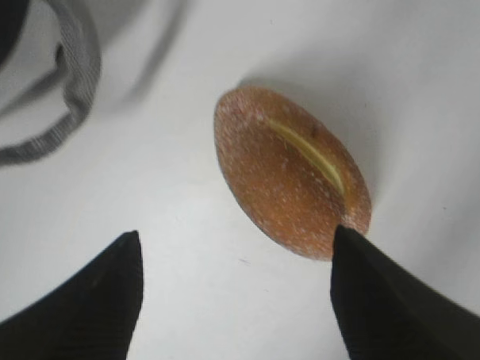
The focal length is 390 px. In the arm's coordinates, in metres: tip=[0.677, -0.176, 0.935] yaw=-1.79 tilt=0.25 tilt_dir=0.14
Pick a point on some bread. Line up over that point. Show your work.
Bread: pixel (293, 170)
Going straight down, the gripper lands at: (247, 194)
Offset right in the image ≈ 0.022 m
Offset up in the image ≈ 0.014 m
Image right, in the arm's axes = (cos(yaw), sin(yaw)) = (cos(-1.79), sin(-1.79)) = (-0.217, -0.976)
Image up, in the arm's axes = (-sin(yaw), cos(yaw)) = (0.976, -0.217)
Move = offset right × image right + offset up × image up = 0.022 × (-0.217, -0.976) + 0.014 × (0.976, -0.217) = (0.009, -0.025) m
Target = tip + move = (0.677, -0.176) + (0.009, -0.025) = (0.686, -0.201) m
Length of the move = √(0.009² + (-0.025)²) = 0.027 m
Lined up before moving (within 0.02 m)? 0.027 ≥ 0.02, so no
